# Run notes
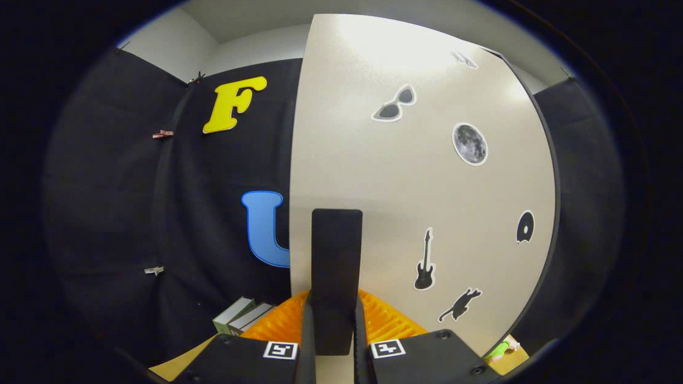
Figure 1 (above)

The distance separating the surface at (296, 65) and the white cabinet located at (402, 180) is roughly 82 centimeters.
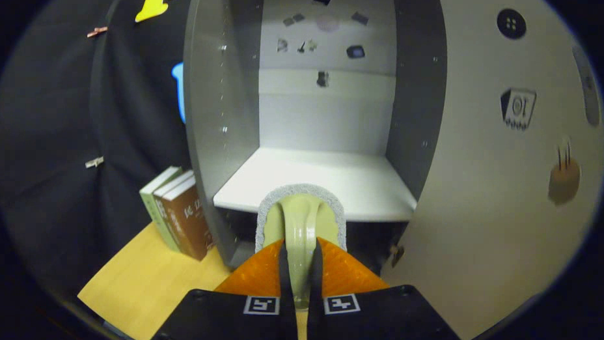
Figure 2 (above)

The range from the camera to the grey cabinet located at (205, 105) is 26 centimeters.
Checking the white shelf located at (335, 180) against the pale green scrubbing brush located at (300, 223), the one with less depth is the pale green scrubbing brush.
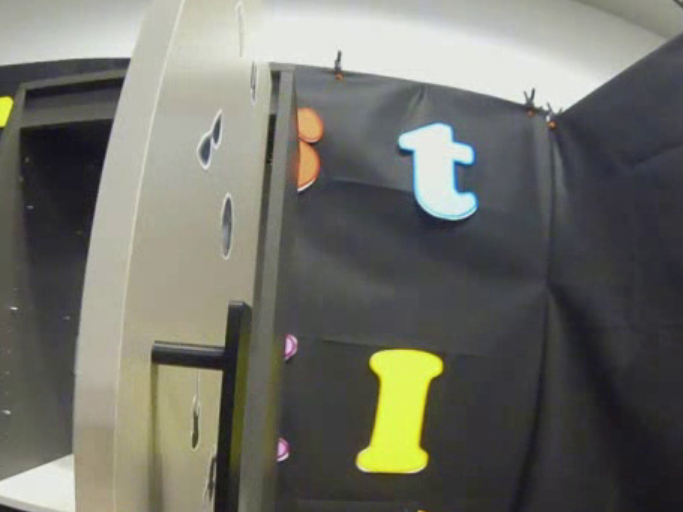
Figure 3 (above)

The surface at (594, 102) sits 105 centimeters from the camera.
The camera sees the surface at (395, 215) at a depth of 103 centimeters.
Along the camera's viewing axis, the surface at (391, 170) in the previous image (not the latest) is 40 centimeters out.
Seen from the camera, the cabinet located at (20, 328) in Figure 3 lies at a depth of 57 centimeters.
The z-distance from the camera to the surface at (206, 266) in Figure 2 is 44 centimeters.
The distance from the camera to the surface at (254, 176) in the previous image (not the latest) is 37 centimeters.
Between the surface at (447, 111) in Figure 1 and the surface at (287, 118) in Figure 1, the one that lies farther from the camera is the surface at (287, 118) in Figure 1.
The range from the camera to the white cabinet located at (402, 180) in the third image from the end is 16 centimeters.
